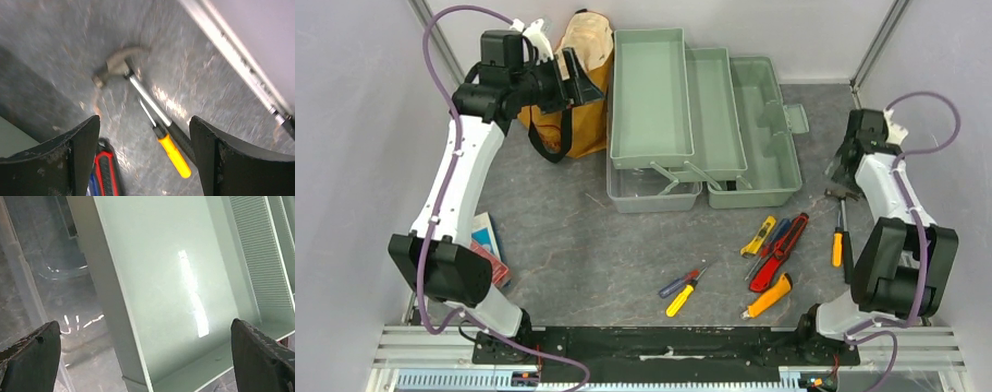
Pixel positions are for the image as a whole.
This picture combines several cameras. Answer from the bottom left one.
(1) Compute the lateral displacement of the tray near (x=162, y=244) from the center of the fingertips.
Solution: 1.4 centimetres right
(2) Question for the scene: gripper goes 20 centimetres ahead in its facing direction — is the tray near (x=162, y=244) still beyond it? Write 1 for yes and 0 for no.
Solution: 0
